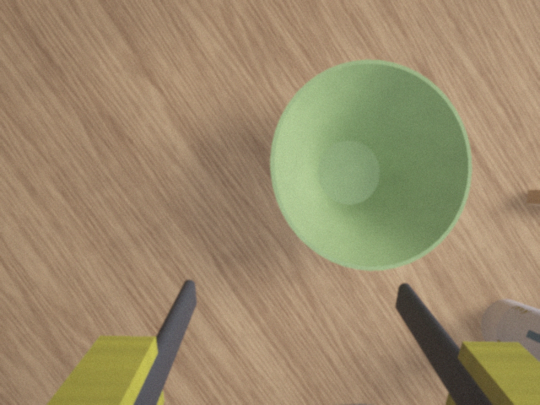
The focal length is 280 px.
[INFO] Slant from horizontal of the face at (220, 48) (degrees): 0 degrees
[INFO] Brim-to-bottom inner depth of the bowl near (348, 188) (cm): 4.5 centimetres
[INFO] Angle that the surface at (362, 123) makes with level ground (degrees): 47 degrees
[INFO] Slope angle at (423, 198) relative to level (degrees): 48 degrees
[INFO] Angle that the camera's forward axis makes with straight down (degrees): 6 degrees
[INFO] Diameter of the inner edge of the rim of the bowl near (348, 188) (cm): 13.5 centimetres
